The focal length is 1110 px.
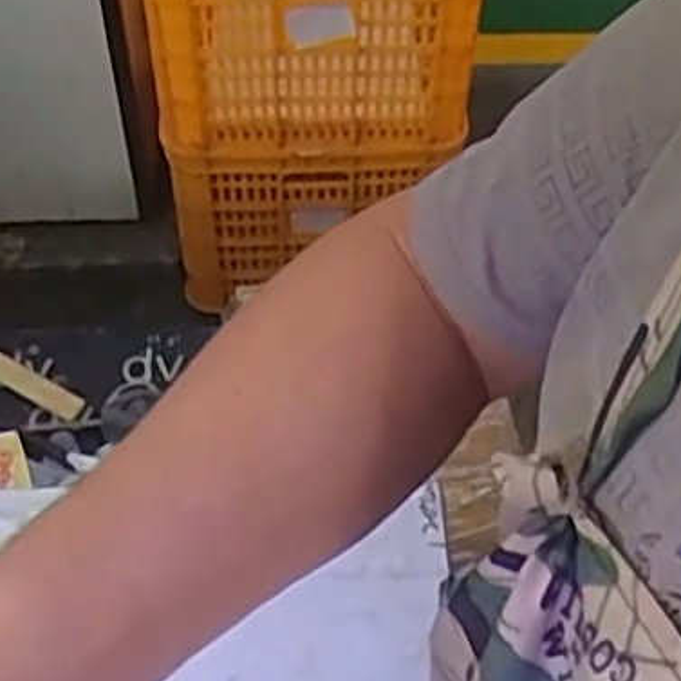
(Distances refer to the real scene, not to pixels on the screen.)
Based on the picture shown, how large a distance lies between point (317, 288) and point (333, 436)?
60 mm

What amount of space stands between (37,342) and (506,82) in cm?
178.3

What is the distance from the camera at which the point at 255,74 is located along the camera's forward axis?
4.719ft

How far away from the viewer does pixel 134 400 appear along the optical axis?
3.052 feet

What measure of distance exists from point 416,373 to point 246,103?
1.147m

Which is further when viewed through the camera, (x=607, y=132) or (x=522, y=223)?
(x=522, y=223)

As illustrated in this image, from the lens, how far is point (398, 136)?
5.051ft

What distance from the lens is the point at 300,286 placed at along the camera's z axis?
0.410 meters

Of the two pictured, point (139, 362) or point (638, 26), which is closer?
point (638, 26)

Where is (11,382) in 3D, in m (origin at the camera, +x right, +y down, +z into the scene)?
(-0.283, 0.035, 0.963)

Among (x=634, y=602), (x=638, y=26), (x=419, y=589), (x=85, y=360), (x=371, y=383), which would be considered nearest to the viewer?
(x=634, y=602)

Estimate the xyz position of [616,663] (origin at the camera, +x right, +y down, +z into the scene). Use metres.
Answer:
(0.064, 0.075, 0.265)

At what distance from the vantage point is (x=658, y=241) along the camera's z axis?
0.292m

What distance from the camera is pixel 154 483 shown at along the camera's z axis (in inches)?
13.47

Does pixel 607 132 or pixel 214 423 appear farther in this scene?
pixel 214 423

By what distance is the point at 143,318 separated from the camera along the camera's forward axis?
6.233 ft

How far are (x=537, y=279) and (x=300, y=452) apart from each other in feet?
0.319

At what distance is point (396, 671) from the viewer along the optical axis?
705mm

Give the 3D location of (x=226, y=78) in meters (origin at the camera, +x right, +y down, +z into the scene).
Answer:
(-0.150, -0.345, 1.442)

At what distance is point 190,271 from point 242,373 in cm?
140.7

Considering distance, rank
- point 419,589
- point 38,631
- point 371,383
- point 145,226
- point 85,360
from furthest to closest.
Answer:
1. point 145,226
2. point 85,360
3. point 419,589
4. point 371,383
5. point 38,631

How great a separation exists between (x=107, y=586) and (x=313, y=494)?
0.082 meters

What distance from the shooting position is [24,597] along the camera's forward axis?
0.301m
